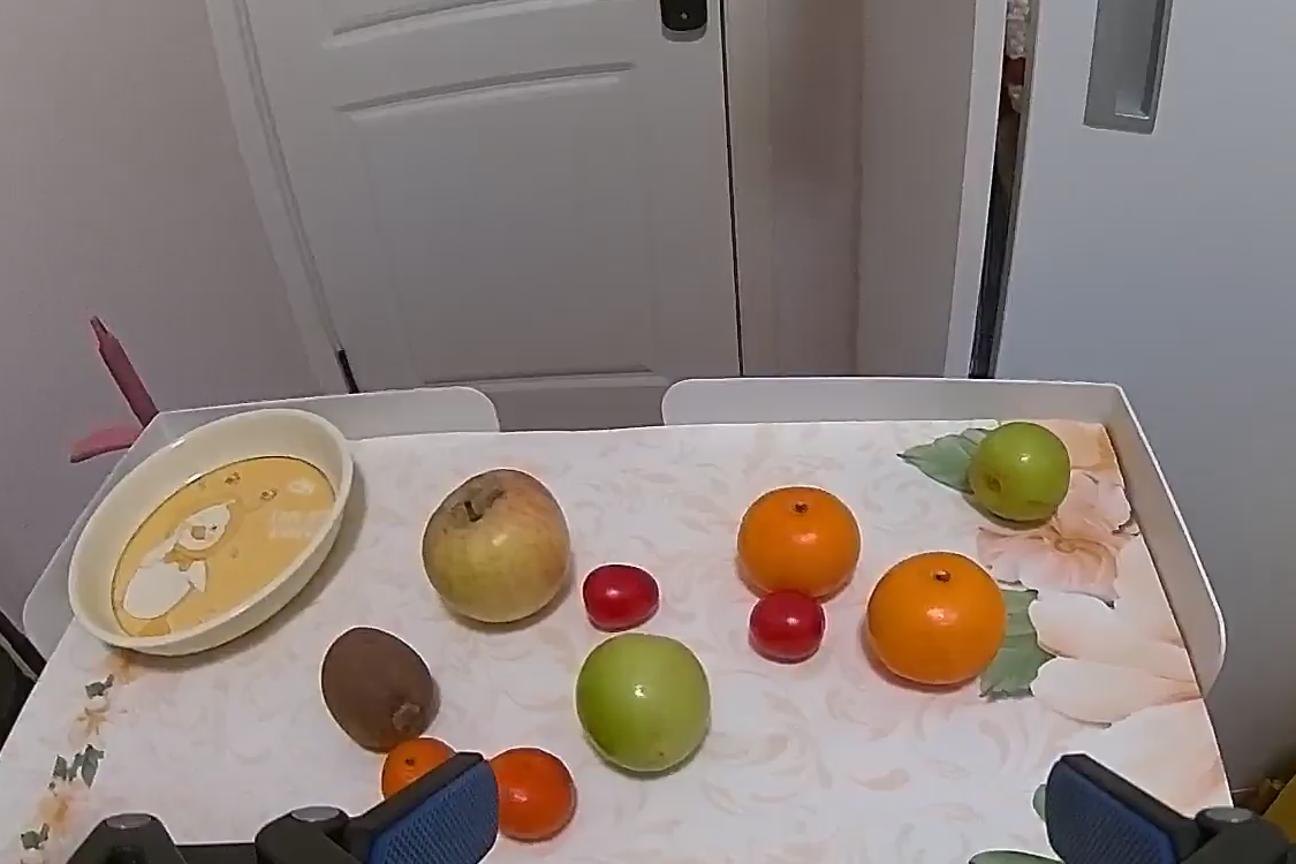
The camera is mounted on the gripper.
The brown kiwi would end up on which side, left or right, if the picture were turned through 180°?
a) right
b) left
Answer:
a
Coming at the brown kiwi from the same side as the green apple at [642, 689]: is that the left or right in the camera image?
a) left
b) right
Answer:
b
